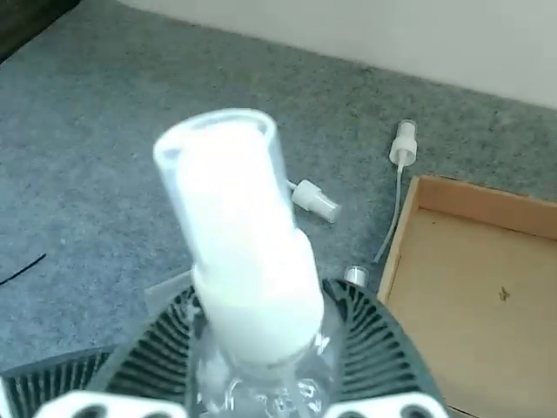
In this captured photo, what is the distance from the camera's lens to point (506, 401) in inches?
9.79

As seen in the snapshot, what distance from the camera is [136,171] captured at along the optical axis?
0.404m

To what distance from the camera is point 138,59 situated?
509 mm

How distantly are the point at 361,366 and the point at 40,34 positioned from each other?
0.693 meters

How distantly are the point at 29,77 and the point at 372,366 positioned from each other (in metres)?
0.608

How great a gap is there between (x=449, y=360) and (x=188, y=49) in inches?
17.92

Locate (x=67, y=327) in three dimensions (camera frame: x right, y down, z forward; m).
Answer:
(-0.179, 0.096, 0.319)

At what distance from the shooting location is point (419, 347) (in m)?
0.273

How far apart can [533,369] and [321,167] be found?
0.224 metres

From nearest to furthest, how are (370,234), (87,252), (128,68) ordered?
(370,234)
(87,252)
(128,68)

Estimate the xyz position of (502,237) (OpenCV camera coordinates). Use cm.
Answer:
(16.6, 2.2, 30.6)

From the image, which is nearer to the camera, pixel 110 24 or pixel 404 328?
pixel 404 328

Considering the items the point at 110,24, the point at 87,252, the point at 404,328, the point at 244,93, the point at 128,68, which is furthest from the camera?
the point at 110,24

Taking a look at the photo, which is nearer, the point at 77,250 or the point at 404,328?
the point at 404,328

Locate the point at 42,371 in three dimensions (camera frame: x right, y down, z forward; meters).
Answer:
(-0.081, 0.053, 0.128)

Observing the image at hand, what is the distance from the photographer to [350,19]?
41.3cm

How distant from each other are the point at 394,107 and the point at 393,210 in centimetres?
12.1

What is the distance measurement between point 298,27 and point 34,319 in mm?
396

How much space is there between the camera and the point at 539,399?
0.809 feet

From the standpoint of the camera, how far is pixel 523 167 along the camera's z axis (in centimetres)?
33.4

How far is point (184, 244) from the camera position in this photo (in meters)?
0.348

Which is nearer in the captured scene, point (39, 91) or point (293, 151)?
point (293, 151)

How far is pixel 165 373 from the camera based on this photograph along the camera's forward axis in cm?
8.5
